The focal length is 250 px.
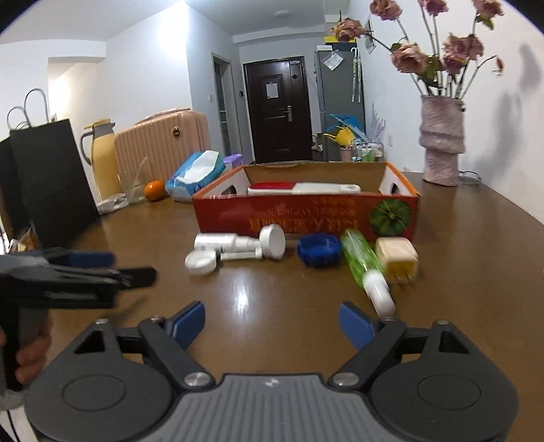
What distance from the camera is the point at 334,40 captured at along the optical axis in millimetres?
2337

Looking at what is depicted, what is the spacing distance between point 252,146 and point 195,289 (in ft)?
16.091

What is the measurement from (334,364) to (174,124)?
69.9cm

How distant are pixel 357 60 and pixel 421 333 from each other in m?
3.296

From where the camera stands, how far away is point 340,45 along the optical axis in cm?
232.3

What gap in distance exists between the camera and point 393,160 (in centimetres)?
169.1

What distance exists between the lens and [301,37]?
3.498 m

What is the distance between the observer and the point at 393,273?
247 millimetres

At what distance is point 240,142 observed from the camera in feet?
13.679

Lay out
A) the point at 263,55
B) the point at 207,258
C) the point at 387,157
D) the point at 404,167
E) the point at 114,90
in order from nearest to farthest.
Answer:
the point at 207,258, the point at 404,167, the point at 387,157, the point at 114,90, the point at 263,55

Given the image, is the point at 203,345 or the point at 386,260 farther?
the point at 386,260

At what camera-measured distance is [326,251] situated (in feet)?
0.957

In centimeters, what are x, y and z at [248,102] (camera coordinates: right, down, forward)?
(-47.2, -277.9, 433.2)

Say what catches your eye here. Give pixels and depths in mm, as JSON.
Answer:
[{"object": "cream plug", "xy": [398, 260], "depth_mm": 239}]

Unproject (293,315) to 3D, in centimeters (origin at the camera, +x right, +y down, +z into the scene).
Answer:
(1.9, 6.6, 23.3)

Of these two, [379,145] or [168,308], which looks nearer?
[168,308]

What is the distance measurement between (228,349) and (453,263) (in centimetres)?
28.5

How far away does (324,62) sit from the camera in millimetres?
2422
